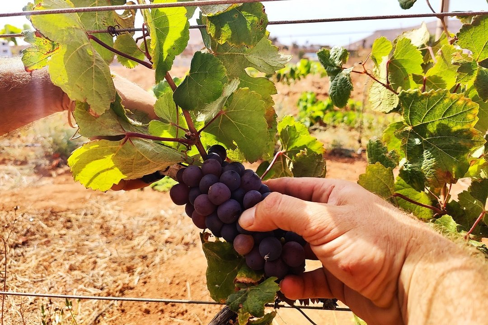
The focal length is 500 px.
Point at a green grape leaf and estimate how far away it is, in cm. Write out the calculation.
Pixel: (119, 161)
Edges: (71, 168), (182, 153)
Size in the image = √((182 - 71)² + (168 - 153)²) = 112 px
Physical size ≈ 11.3 cm
Depth = focal length × physical size / size in the image = 500 × 11.3 / 112 = 50.4 cm
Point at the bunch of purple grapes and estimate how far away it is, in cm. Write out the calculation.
Pixel: (226, 207)
Edges: (190, 166), (296, 273)
Size in the image = √((296 - 190)² + (273 - 166)²) = 151 px
Physical size ≈ 14.8 cm
Depth = focal length × physical size / size in the image = 500 × 14.8 / 151 = 49.0 cm
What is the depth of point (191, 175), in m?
0.495
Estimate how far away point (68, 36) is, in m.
0.439
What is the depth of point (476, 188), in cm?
64.3
